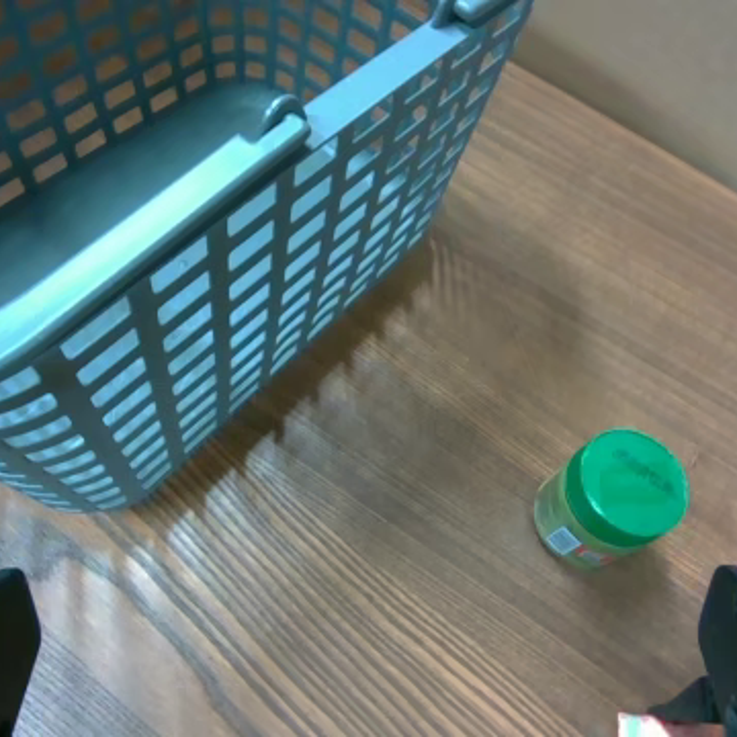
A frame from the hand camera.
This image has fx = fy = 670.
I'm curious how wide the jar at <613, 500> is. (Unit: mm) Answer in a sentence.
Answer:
Measured across, the jar at <613, 500> comes to 63 mm.
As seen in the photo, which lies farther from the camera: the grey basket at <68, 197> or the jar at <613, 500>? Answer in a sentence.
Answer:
Between the grey basket at <68, 197> and the jar at <613, 500>, the greater distance from the camera belongs to the grey basket.
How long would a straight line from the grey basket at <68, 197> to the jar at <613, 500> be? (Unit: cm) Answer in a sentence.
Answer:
The Euclidean distance from the grey basket at <68, 197> to the jar at <613, 500> measures 44.5 cm.
